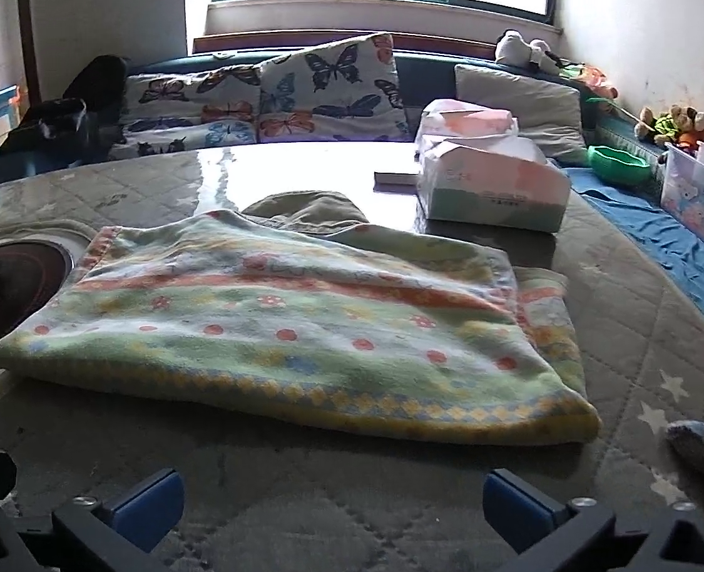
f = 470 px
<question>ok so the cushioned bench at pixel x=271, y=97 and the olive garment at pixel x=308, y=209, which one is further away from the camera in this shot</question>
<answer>cushioned bench</answer>
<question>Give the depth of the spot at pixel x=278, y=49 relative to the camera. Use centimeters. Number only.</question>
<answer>194.4</answer>
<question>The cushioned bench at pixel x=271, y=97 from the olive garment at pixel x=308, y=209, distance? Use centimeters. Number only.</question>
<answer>162.2</answer>
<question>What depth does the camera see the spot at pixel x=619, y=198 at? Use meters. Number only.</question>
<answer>1.455</answer>
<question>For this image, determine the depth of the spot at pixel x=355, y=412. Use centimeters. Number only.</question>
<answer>19.0</answer>
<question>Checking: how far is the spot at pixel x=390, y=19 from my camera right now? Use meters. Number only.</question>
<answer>2.386</answer>
